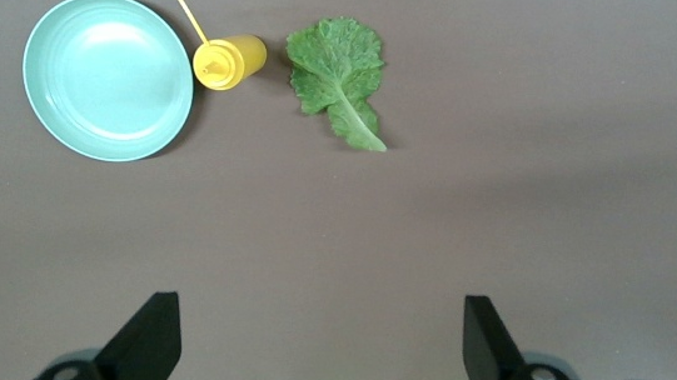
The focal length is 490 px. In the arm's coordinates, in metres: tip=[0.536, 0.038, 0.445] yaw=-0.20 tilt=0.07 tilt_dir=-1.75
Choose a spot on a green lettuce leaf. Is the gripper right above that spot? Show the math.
Green lettuce leaf: pixel (334, 54)
Where the gripper would land: (344, 114)
Error right in the picture ~ -0.011 m
Error up in the picture ~ 0.070 m
Picture right, in the arm's axes = (cos(yaw), sin(yaw)) = (cos(-0.20), sin(-0.20)) = (0.980, -0.199)
Picture up, in the arm's axes = (-sin(yaw), cos(yaw)) = (0.199, 0.980)
Move = error right * picture right + error up * picture up = -0.011 * (0.980, -0.199) + 0.070 * (0.199, 0.980) = (0.003, 0.071) m
Target = tip + move = (0.536, 0.038) + (0.003, 0.071) = (0.539, 0.109) m
Length of the move = sqrt(0.003**2 + 0.071**2) = 0.071 m
Lined up (within 0.02 m)? 0.071 >= 0.02, so no
